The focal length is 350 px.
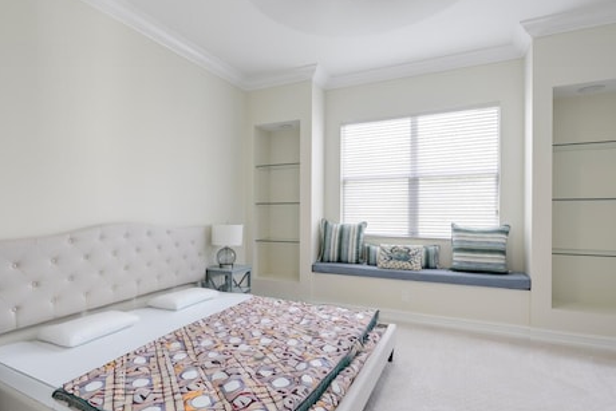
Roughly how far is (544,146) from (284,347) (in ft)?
9.82

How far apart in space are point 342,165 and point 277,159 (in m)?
0.93

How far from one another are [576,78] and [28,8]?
170 inches

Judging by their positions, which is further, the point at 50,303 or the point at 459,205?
the point at 459,205

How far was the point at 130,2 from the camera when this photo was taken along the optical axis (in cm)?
282

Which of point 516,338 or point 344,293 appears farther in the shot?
point 344,293

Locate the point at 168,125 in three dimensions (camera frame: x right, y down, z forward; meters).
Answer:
(-1.37, -0.78, 3.34)

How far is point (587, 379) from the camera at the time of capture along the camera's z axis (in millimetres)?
2534

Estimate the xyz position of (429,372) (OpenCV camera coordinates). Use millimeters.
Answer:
(896, 1250, 2591)

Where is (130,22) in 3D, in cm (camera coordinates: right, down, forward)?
(-152, -156, 293)

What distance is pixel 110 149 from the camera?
9.08 feet

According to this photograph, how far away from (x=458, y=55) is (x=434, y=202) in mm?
1616

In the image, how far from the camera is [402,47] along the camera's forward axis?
3662 mm

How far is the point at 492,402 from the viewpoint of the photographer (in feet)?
7.25

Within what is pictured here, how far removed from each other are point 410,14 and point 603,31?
170 cm

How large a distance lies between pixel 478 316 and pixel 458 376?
117 cm

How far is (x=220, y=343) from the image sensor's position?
6.69ft

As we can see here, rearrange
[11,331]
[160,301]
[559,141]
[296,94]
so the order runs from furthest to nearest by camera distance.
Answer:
[296,94]
[559,141]
[160,301]
[11,331]

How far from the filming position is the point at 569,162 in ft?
11.5

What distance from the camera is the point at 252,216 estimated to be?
4503 millimetres

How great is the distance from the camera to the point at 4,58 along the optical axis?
2.11 m

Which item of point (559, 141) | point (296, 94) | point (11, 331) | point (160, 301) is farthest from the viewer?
point (296, 94)
